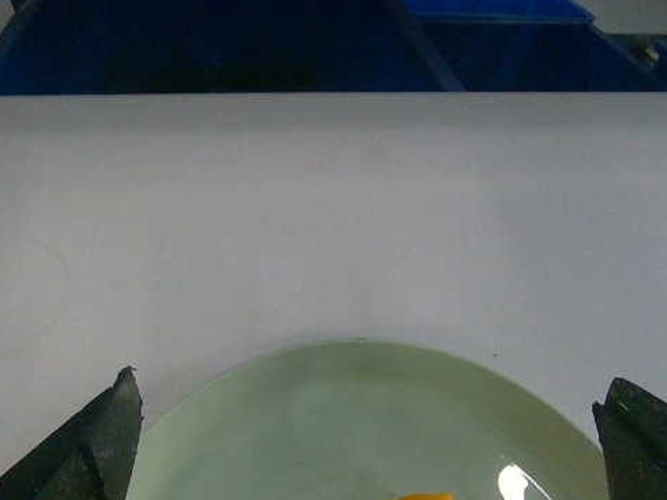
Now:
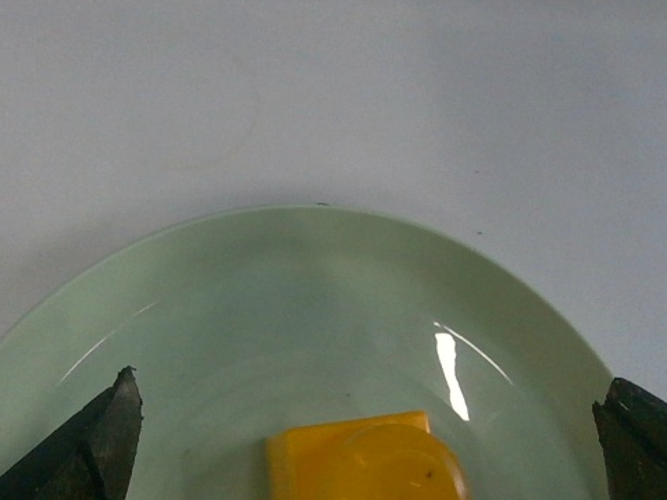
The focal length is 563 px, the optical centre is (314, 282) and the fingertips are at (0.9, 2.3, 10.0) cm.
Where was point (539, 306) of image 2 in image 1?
[548, 413]
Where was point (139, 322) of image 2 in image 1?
[220, 442]
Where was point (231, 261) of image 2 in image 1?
[290, 389]
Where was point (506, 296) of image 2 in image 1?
[519, 406]
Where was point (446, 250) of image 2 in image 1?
[462, 370]
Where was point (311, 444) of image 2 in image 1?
out of view
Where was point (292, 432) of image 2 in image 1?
out of view
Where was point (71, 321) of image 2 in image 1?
[171, 441]
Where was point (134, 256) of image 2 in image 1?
[213, 390]
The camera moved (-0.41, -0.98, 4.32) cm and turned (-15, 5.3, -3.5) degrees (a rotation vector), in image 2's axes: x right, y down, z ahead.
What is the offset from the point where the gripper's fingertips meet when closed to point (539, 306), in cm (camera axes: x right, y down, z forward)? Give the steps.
Same point in image 1: (548, 413)
Lens distortion: small
Without the rotation = (548, 413) rotated by (15, -5.3, 3.5) degrees = (480, 273)
Disparity in x = 480 - 539 = -59 px
Pixels from centre = 480 - 314 = 166 px
Depth = (focal length * move right - pixels from centre * move ahead) / disparity = (563 * (-0.41) - 166 * 4.32) / (-59) = (-230.83 - 717.12) / (-59) = -947.95 / (-59) = 16.1 cm
Right of the camera = (x - centre x) * depth / focal length = (539 - 314) * 16.1 / 563 = 6.4 cm
Down from the camera = (y - centre y) * depth / focal length = (306 - 282) * 16.1 / 563 = 0.7 cm
From the fingertips = (right, down, depth) - fingertips = (6.4, 0.7, 16.1) - (0.9, 2.3, 10.0) = (5.5, -1.6, 6.1) cm
Between the fingers? no
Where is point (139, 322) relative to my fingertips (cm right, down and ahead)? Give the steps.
Same point in image 1: (220, 442)
Lens distortion: small
Without the rotation = (220, 442) rotated by (15, -5.3, 3.5) degrees = (165, 285)
Disparity in y = 285 - 322 = -37 px
Pixels from centre = 285 - 282 = 3 px
Depth = (focal length * move down - pixels from centre * move ahead) / disparity = (563 * (-0.98) - 3 * 4.32) / (-37) = (-551.74 - 12.96) / (-37) = -564.7 / (-37) = 15.3 cm
Right of the camera = (x - centre x) * depth / focal length = (139 - 314) * 15.3 / 563 = -4.8 cm
Down from the camera = (y - centre y) * depth / focal length = (322 - 282) * 15.3 / 563 = 1.1 cm
From the fingertips = (right, down, depth) - fingertips = (-4.8, 1.1, 15.3) - (0.9, 2.3, 10.0) = (-5.7, -1.2, 5.3) cm
Between the fingers? no
